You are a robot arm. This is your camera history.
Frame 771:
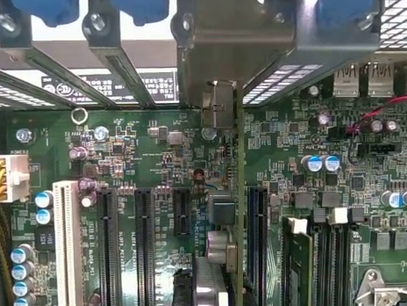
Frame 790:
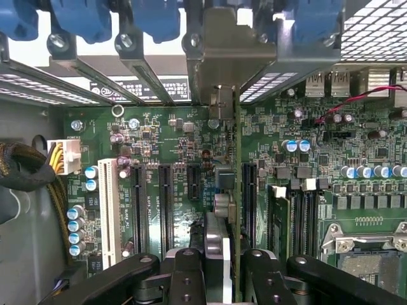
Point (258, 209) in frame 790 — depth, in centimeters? The camera is separated from point (258, 209) in frame 790 by 19.2 cm.
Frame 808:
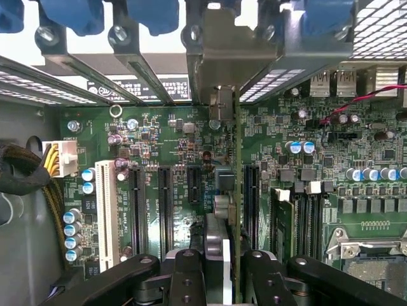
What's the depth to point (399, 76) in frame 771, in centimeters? Point (399, 76) in frame 771 is at a depth of 18.0 cm.
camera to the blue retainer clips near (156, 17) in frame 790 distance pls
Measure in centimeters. Along the camera's viewing axis, the blue retainer clips near (156, 17) in frame 790 is 6.5 cm out.
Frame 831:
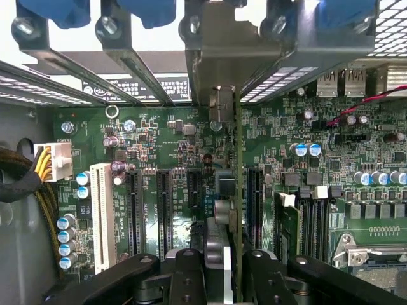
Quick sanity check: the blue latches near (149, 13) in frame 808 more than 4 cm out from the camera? yes
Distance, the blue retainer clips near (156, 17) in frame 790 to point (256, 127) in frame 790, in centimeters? The actual distance between the blue retainer clips near (156, 17) in frame 790 and point (256, 127) in frame 790 is close to 13.3 cm.
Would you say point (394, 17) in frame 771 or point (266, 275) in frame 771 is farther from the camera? Between point (394, 17) in frame 771 and point (266, 275) in frame 771, the more distant from the lens is point (266, 275) in frame 771.
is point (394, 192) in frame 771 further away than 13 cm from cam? yes
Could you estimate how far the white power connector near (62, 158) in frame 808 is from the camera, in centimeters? From the look of it, the white power connector near (62, 158) in frame 808 is 15.8 cm from the camera.
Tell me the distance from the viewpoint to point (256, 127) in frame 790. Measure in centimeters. Relative to the camera, point (256, 127) in frame 790 sits at a depth of 18.6 cm.
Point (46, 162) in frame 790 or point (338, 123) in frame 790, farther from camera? Comparing point (338, 123) in frame 790 and point (46, 162) in frame 790, the more distant object is point (338, 123) in frame 790.
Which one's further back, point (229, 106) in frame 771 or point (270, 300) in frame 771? Between point (229, 106) in frame 771 and point (270, 300) in frame 771, the one lying at greater depth is point (270, 300) in frame 771.
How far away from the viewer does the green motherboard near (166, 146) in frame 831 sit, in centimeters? From the look of it, the green motherboard near (166, 146) in frame 831 is 17.1 cm from the camera.
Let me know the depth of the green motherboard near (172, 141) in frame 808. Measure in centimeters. The distance from the camera to the green motherboard near (172, 141) in frame 808 comes out to 17.9 cm.
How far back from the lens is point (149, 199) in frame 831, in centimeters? Looking through the camera, point (149, 199) in frame 831 is about 17.3 cm away.
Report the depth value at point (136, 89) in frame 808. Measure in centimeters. Point (136, 89) in frame 808 lies at roughly 12.7 cm from the camera.
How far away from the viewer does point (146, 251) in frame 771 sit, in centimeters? The distance from the camera to point (146, 251) in frame 771 is 18.6 cm.
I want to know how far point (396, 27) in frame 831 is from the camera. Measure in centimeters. The range from the camera to point (396, 27) in frame 831 is 9.6 cm.
